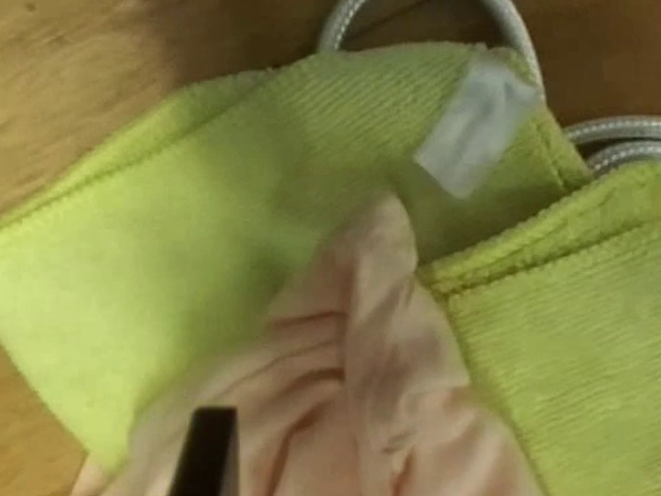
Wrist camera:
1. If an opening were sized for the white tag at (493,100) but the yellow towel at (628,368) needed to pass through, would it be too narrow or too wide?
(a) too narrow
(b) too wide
(a)
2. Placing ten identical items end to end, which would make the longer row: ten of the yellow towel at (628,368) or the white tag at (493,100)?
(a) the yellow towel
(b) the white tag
(a)
